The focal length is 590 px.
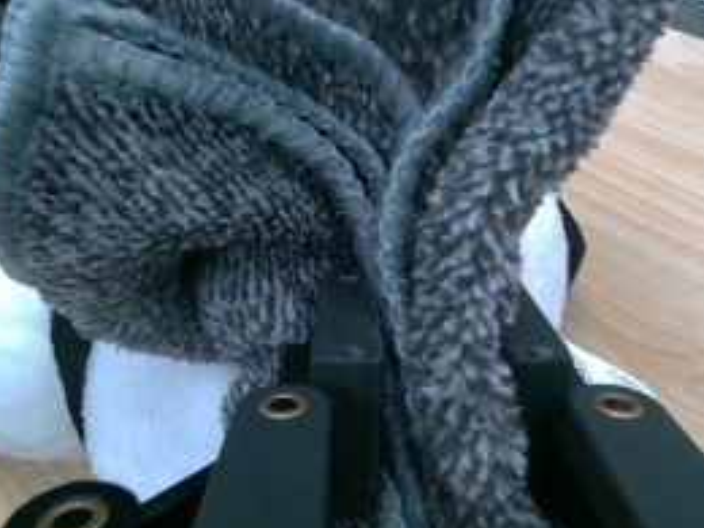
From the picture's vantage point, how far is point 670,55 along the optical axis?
1.028ft

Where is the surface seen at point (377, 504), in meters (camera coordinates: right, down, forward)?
(0.004, 0.033, 0.079)

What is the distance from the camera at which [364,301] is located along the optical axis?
0.286ft

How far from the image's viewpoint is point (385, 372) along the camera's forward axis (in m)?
0.082

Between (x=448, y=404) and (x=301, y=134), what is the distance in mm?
43

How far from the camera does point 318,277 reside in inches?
3.84

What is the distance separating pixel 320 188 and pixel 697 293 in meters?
0.199

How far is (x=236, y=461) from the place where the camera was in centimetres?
6.0

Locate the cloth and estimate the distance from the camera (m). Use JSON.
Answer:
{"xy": [242, 128], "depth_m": 0.087}

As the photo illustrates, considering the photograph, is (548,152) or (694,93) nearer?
(548,152)

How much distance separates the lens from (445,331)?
74mm

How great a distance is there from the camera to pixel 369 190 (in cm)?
8.9

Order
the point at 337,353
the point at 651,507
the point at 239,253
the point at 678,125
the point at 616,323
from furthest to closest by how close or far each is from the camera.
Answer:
1. the point at 678,125
2. the point at 616,323
3. the point at 239,253
4. the point at 337,353
5. the point at 651,507

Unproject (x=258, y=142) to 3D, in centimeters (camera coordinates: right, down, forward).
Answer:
(-1.4, -1.8, 8.8)

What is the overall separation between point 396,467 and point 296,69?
0.059 metres

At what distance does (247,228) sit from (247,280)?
0.036 ft

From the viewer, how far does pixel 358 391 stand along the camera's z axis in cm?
7.4
